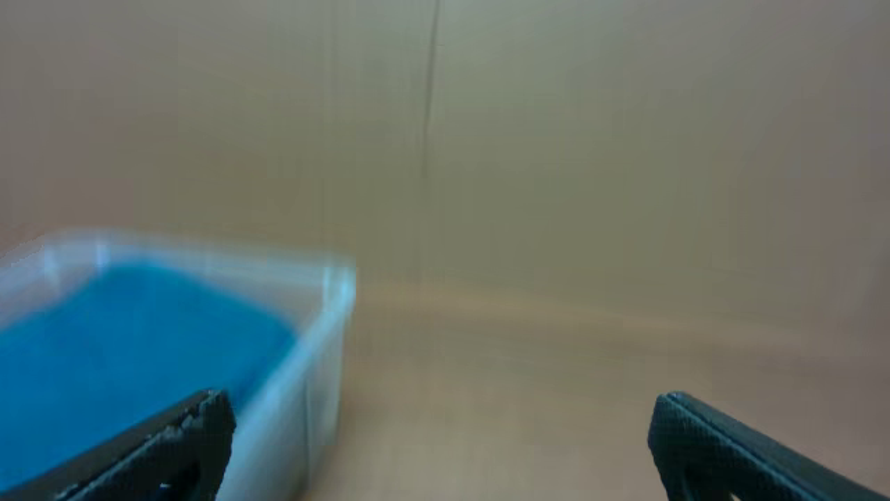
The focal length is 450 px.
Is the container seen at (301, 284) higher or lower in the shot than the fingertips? higher
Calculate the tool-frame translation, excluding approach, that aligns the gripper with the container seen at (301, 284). 124 millimetres to the left, 120 millimetres down
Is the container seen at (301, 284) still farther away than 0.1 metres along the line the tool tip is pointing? yes
